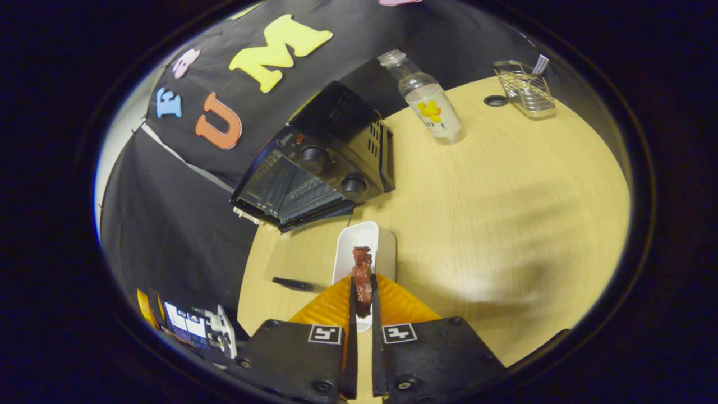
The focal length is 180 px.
- What's the 3D distance the oven at [314, 163] to the white oblong dish at [367, 242]?
- About 138 mm.
- Give me the range from the camera to the oven at [314, 163].
- It's roughly 211 mm from the lens.
- Am I right that the white oblong dish at [367, 242] is closer to the camera than the point at [307, 185], or not?
- yep
- How far would I have to move to get from the point at [219, 269] to the point at [272, 129] in a straight line?
- roughly 1054 mm
- How long would a straight line from the point at [403, 76] to the point at [275, 137] be?
- About 193 mm apart.
